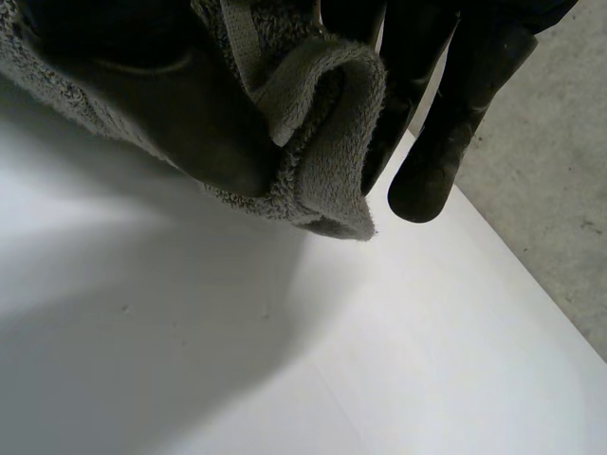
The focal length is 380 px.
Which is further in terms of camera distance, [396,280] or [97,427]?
[396,280]

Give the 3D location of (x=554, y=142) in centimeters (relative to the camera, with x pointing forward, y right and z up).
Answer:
(55.3, 38.0, 12.2)

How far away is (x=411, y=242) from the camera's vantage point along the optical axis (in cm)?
33.7

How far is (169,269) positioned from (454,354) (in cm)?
21.0

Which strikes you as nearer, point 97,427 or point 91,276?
point 97,427

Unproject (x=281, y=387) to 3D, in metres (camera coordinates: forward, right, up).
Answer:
(0.153, -0.008, -0.067)

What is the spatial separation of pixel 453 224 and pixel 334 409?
367 millimetres

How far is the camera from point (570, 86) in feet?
1.748

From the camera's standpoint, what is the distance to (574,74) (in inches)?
20.82

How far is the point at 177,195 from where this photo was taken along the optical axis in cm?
18.4

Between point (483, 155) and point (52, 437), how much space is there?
0.652 metres

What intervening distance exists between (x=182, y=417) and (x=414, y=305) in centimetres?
19.1

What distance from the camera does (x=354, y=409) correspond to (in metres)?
0.171

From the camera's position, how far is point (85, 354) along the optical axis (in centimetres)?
11.5

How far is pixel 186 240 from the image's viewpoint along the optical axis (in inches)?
6.69

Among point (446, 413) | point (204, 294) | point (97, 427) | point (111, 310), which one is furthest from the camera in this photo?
point (446, 413)

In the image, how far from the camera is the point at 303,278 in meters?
0.207

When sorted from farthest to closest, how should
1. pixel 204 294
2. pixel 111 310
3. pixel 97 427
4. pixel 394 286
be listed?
pixel 394 286
pixel 204 294
pixel 111 310
pixel 97 427

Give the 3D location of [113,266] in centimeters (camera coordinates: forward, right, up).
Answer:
(14.0, -7.0, -1.6)

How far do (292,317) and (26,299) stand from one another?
4.26 inches

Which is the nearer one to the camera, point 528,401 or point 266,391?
point 266,391

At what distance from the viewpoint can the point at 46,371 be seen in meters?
0.106
